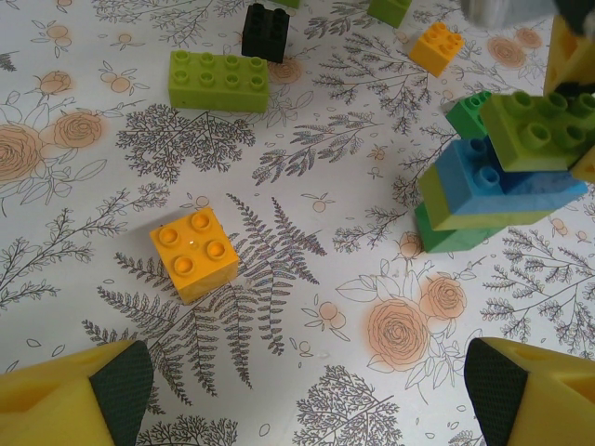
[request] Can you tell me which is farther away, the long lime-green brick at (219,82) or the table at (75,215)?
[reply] the long lime-green brick
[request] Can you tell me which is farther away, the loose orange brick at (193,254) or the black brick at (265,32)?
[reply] the black brick
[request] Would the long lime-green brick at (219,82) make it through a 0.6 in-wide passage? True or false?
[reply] false
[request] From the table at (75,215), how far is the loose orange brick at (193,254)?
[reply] around 8.6 cm
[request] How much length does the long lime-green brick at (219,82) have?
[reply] around 6.3 cm
